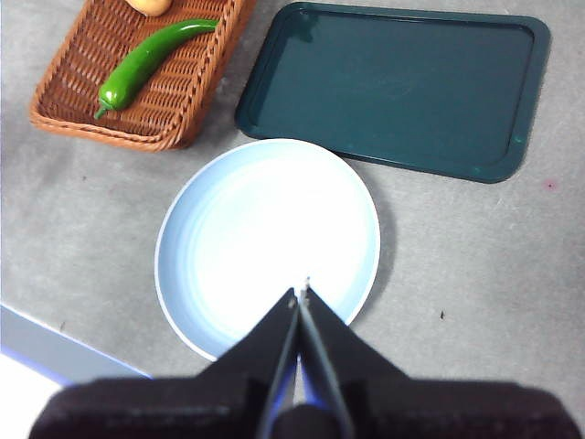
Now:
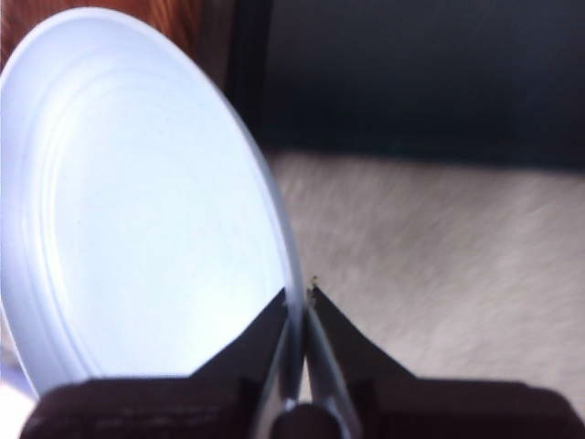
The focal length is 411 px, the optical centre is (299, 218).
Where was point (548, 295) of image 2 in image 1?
[425, 242]
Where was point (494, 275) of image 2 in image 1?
[395, 229]
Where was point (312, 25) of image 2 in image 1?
[306, 73]
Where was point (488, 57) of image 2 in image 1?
[407, 108]
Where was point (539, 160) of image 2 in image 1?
[428, 165]
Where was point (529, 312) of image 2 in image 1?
[413, 251]
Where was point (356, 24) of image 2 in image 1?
[334, 78]
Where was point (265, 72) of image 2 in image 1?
[269, 94]
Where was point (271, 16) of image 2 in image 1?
[280, 63]
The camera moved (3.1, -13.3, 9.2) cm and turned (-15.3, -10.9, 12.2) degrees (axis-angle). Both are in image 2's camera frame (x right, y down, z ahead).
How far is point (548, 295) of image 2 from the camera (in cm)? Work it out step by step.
In image 1: (425, 242)
Lens distortion: small
With the camera's turn undone = (425, 242) rotated by (15.3, 10.9, -12.2) degrees = (512, 89)
Parallax in y = 89 − 295 = -206 px
Pixels from centre = 89 − 218 = -129 px
Depth = (focal length × move down − pixels from centre × move ahead) / parallax = (411 × (-13.3) − (-129) × 9.2) / (-206) = (-5466.3 − (-1186.8)) / (-206) = -4279.5 / (-206) = 20.8 cm
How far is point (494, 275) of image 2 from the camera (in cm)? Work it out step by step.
In image 1: (395, 229)
Lens distortion: small
With the camera's turn undone = (395, 229) rotated by (15.3, 10.9, -12.2) degrees = (475, 83)
Parallax in y = 83 − 275 = -192 px
Pixels from centre = 83 − 218 = -135 px
Depth = (focal length × move down − pixels from centre × move ahead) / parallax = (411 × (-13.3) − (-135) × 9.2) / (-192) = (-5466.3 − (-1242)) / (-192) = -4224.3 / (-192) = 22.0 cm
